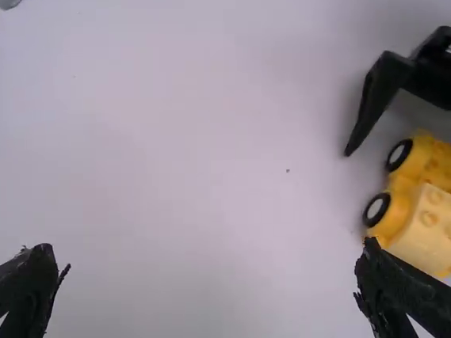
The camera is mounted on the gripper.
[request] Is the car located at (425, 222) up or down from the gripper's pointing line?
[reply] The gripper should go down.
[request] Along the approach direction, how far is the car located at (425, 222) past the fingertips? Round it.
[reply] 3 inches.
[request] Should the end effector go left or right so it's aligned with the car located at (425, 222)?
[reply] I'd say right.
